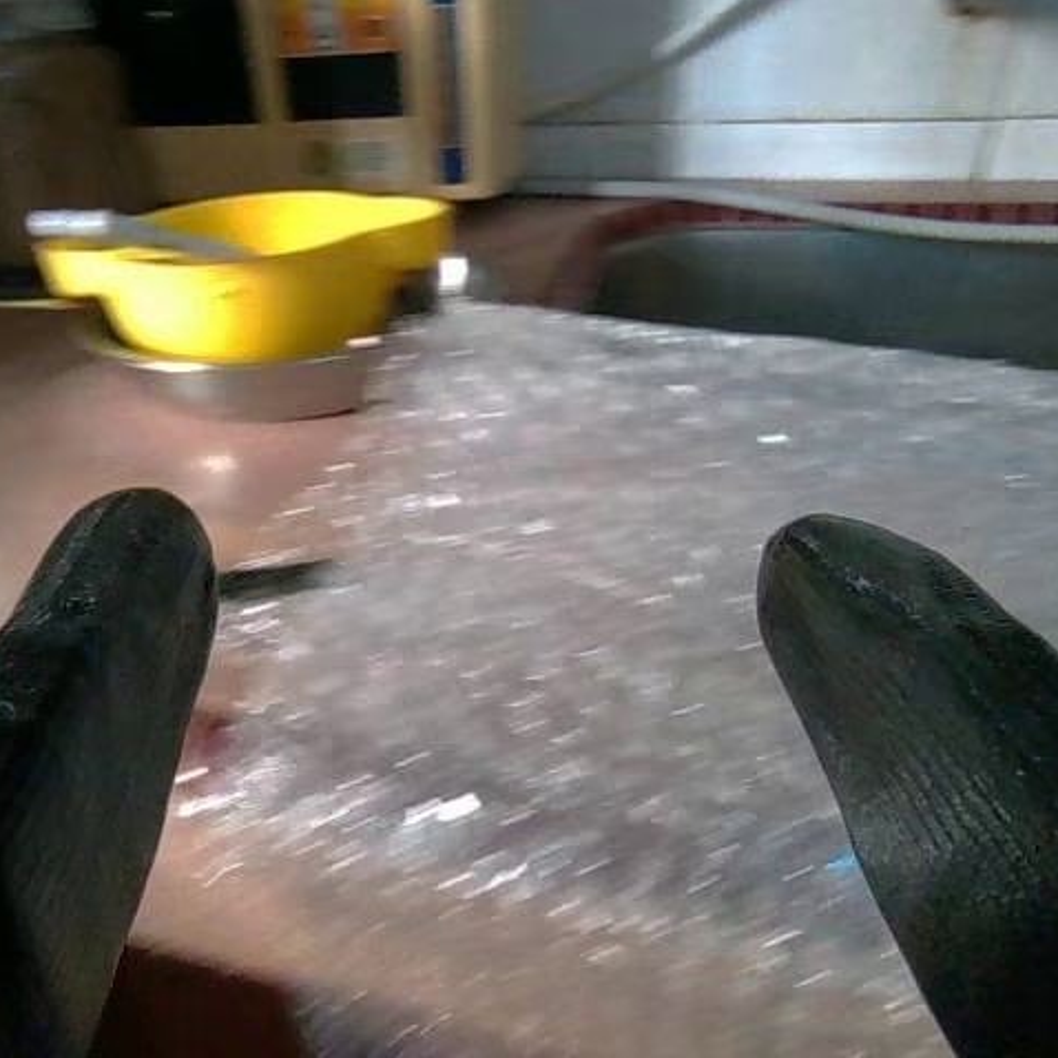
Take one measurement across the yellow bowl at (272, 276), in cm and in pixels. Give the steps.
Physical size ≈ 13.9 cm
Endpoints: (58, 296), (434, 262)
Size in the image = sqrt((434 - 58)^2 + (296 - 262)^2) = 378 px
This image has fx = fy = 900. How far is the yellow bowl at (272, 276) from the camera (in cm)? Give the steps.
Depth = focal length * physical size / size in the image = 900 * 13.9 / 378 = 33.1 cm
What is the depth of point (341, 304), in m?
0.32
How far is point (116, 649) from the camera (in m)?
0.07
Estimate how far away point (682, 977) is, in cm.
14.9
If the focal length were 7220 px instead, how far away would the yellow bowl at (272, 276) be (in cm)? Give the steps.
Depth = focal length * physical size / size in the image = 7220 * 13.9 / 378 = 265.5 cm
